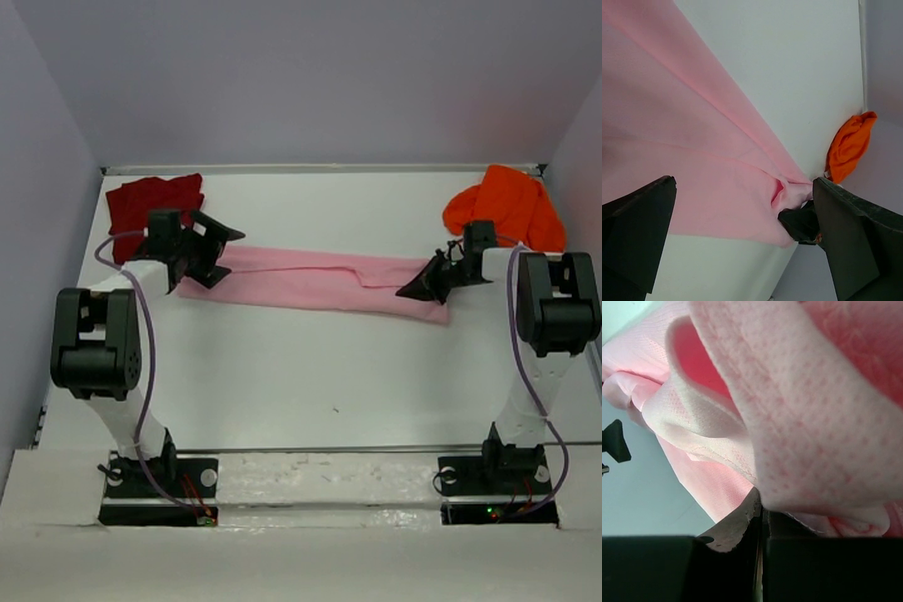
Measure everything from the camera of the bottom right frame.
whats closer to the camera pixel (682, 587) or pixel (632, 502)
Format: JSON
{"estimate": "pixel (682, 587)"}
Of the two, pixel (826, 423) and pixel (630, 494), which is closest to the camera? Format: JSON
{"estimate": "pixel (826, 423)"}
Now find how far pixel (790, 530) is from the pink cloth at (829, 408). Answer in inches. Format: JSON
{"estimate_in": 1.5}
camera to the pink cloth at (829, 408) distance pls
Answer in inches. Format: JSON
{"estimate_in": 3.1}
